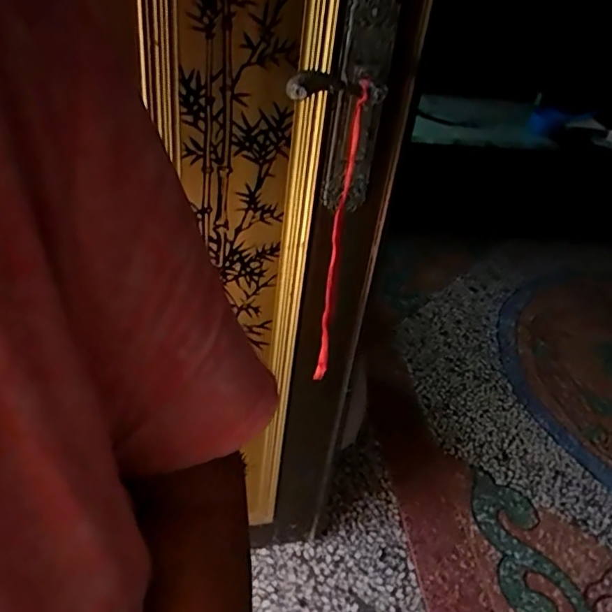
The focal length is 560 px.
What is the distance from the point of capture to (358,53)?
24.27 inches

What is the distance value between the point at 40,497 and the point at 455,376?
5.312 ft

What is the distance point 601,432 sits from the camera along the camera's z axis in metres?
1.550

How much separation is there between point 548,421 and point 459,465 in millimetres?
329

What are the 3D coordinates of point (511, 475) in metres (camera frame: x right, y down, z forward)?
(0.538, 0.444, 1.463)

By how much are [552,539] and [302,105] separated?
3.916 feet

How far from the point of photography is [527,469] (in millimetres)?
1484

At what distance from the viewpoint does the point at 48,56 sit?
169 millimetres

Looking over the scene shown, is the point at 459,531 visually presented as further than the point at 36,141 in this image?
Yes

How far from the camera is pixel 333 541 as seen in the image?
4.170 ft

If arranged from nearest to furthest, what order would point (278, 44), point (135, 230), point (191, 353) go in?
point (135, 230) < point (191, 353) < point (278, 44)

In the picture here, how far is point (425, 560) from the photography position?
126.7 centimetres

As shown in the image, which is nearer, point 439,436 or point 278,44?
point 278,44

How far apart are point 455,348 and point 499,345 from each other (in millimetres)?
144

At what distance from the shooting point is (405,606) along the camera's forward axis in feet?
3.857

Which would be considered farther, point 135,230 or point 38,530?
point 135,230

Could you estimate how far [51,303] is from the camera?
17.4 centimetres

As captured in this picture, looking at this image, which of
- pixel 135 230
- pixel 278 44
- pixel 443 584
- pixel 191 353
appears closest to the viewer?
pixel 135 230

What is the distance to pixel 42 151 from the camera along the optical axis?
17.1cm

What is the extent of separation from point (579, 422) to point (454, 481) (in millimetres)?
445

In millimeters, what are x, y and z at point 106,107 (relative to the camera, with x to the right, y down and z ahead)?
(-66, -66, 184)

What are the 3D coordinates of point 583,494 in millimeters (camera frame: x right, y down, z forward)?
(707, 482, 1424)

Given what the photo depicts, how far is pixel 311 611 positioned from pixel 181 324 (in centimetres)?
112.8
